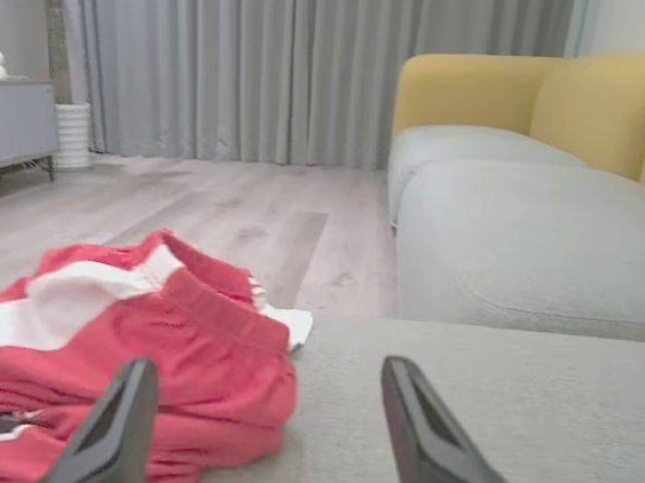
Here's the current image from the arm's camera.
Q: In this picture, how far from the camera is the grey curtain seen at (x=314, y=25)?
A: approximately 3.66 metres
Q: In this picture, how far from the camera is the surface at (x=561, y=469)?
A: approximately 0.28 metres
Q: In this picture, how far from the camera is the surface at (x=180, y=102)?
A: approximately 3.82 metres
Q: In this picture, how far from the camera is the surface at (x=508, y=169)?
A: approximately 1.42 metres
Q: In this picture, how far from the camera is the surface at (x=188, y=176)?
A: approximately 3.24 metres
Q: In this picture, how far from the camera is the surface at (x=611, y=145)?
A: approximately 1.79 metres
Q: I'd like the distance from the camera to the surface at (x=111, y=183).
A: approximately 2.93 metres
